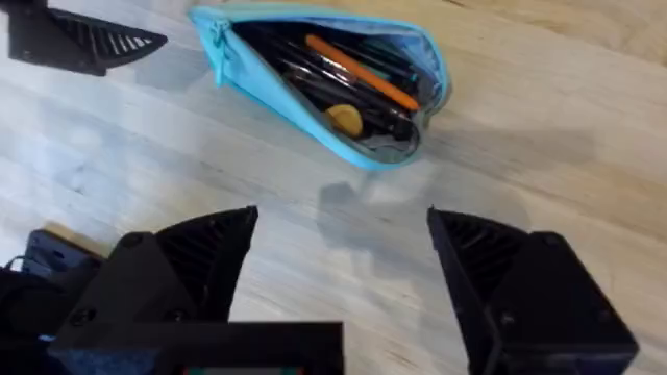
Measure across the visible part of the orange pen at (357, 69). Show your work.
Actual size ≈ 11.1 cm
Endpoints: (307, 37), (417, 108)
Size in pixels = √((417 − 307)² + (108 − 37)²) = 131 px
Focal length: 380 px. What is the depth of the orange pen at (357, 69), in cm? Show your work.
Depth = focal length × actual size ÷ size in pixels = 380 × 11.1 ÷ 131 = 32.2 cm
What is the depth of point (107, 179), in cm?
43.2
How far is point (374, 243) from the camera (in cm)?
37.8
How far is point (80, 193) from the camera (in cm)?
44.1
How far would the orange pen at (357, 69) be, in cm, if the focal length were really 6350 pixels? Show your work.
Depth = focal length × actual size ÷ size in pixels = 6350 × 11.1 ÷ 131 = 538.1 cm
